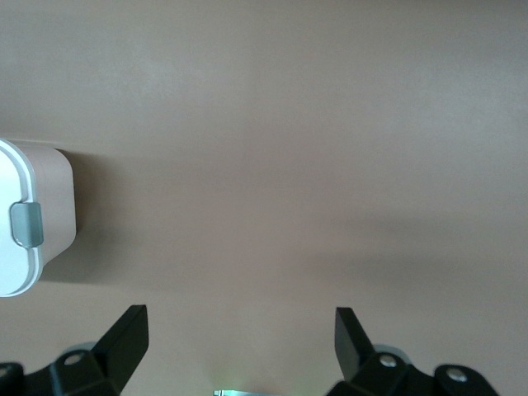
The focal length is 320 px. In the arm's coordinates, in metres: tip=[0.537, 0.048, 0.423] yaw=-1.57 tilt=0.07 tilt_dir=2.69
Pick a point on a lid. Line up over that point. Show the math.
Lid: at (21, 216)
Going straight down, the gripper lands at: (265, 189)
Offset right in the picture ≈ -0.334 m
Offset up in the picture ≈ -0.012 m
Picture right, in the arm's axes = (cos(yaw), sin(yaw)) = (cos(-1.57), sin(-1.57)) = (0.001, -1.000)
Picture up, in the arm's axes = (-sin(yaw), cos(yaw)) = (1.000, 0.001)
Move = offset right × picture right + offset up × picture up = -0.334 × (0.001, -1.000) + (-0.012) × (1.000, 0.001) = (-0.012, 0.334) m
Target = tip + move = (0.537, 0.048) + (-0.012, 0.334) = (0.525, 0.382) m
Distance to move = √((-0.012)² + 0.334²) = 0.334 m
Already lined up (within 0.02 m)? 0.334 ≥ 0.02, so no
